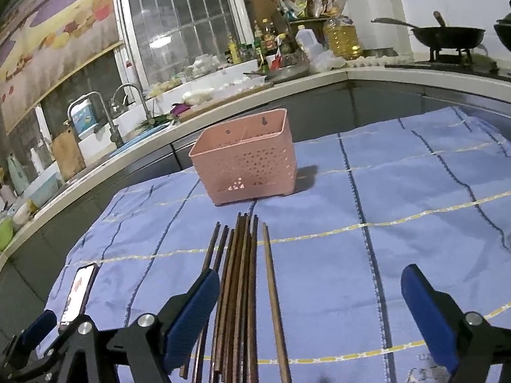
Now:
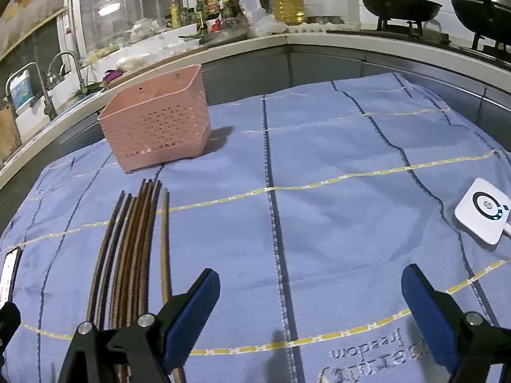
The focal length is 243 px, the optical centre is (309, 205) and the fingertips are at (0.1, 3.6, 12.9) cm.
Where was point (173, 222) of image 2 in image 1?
[276, 252]
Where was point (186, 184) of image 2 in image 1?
[282, 219]
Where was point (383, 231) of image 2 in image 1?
[457, 258]
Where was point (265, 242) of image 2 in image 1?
[363, 270]
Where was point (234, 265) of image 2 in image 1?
[336, 289]
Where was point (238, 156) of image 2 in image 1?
[328, 194]
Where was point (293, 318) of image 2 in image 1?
[389, 330]
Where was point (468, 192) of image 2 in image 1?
out of view
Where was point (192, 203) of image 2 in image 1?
[292, 237]
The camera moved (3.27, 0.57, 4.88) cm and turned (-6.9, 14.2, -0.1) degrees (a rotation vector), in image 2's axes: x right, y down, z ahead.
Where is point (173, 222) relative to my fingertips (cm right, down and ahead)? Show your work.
Same point in image 1: (276, 252)
Lens distortion: too large to triangulate
Depth by eye ≈ 22.8 cm
Right of the camera ≈ -14.3 cm
Down from the camera ≈ 1.8 cm
From the fingertips = (right, down, depth) - fingertips = (-14.3, 1.8, 22.8) - (0.1, 3.6, 12.9) = (-14.4, -1.8, 9.9) cm
Is that point where the fingertips would close? no
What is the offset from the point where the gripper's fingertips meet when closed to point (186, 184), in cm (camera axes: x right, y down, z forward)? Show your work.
Same point in image 1: (282, 219)
Lens distortion: too large to triangulate
Depth by eye ≈ 27.0 cm
Right of the camera ≈ -15.1 cm
Down from the camera ≈ -2.5 cm
From the fingertips = (right, down, depth) - fingertips = (-15.1, -2.5, 27.0) - (0.1, 3.6, 12.9) = (-15.2, -6.1, 14.1) cm
Is that point where the fingertips would close? no
